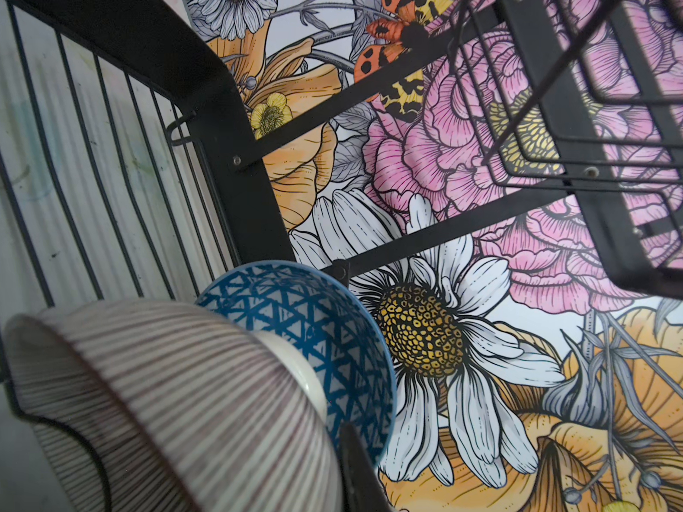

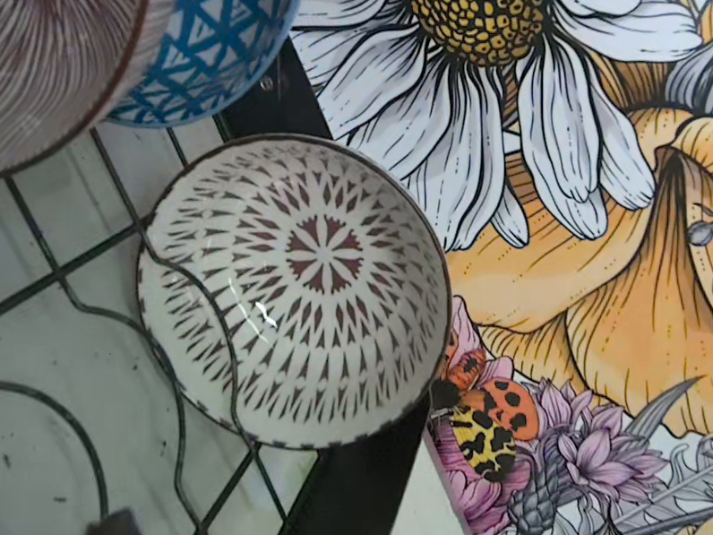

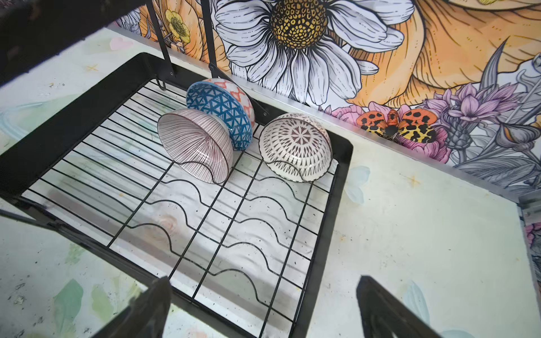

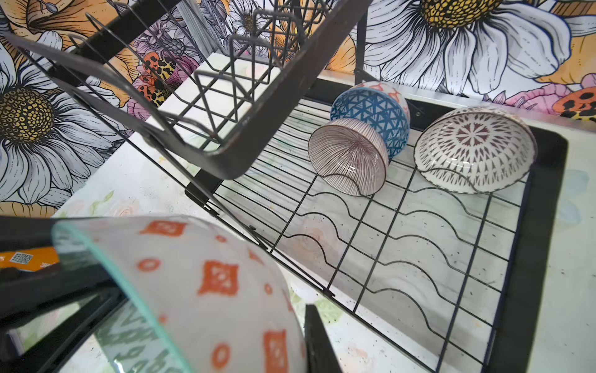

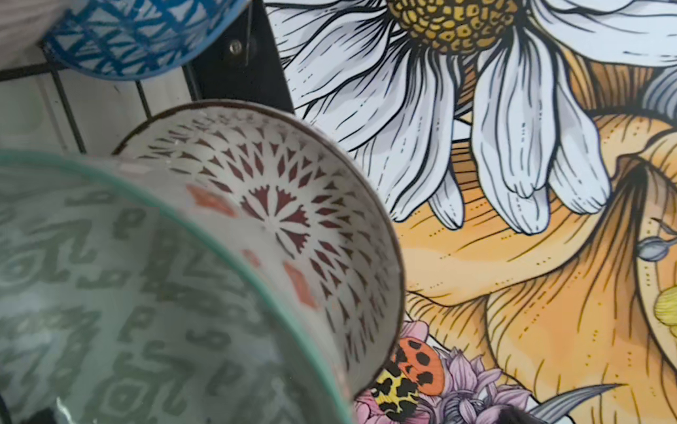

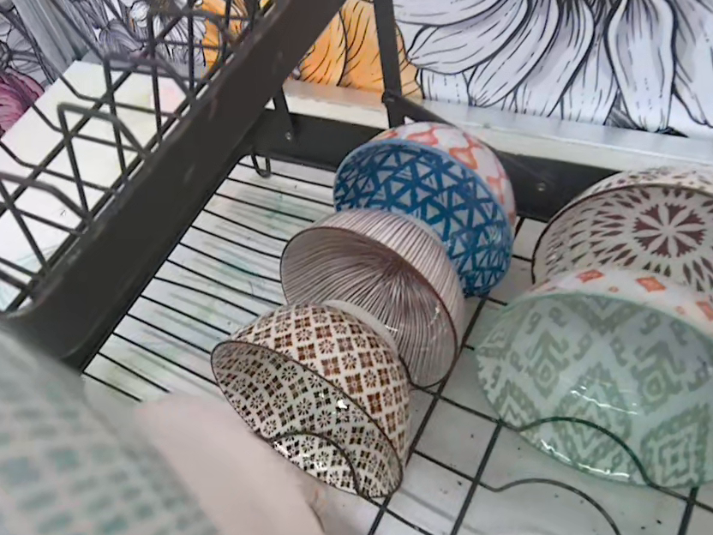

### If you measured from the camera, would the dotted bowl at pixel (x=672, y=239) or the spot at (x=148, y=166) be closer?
the spot at (x=148, y=166)

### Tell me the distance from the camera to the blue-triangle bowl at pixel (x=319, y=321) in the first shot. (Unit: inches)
7.1 inches

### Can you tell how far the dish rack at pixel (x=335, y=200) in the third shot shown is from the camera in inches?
10.5 inches

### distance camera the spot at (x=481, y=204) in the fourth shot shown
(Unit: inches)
10.5 inches

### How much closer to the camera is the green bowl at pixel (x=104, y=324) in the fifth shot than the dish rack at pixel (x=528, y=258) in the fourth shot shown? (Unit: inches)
3.1 inches

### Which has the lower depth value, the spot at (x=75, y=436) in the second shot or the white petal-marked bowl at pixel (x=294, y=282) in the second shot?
the spot at (x=75, y=436) in the second shot

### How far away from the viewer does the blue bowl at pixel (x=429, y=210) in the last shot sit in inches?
13.0 inches

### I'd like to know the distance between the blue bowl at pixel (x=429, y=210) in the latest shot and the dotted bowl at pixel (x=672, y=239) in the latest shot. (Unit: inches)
5.3 inches

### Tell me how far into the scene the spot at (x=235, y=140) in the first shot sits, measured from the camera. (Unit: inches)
8.4 inches

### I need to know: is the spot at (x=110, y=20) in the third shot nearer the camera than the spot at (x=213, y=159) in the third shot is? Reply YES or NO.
YES

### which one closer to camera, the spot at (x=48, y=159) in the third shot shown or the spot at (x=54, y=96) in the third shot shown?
the spot at (x=48, y=159) in the third shot shown

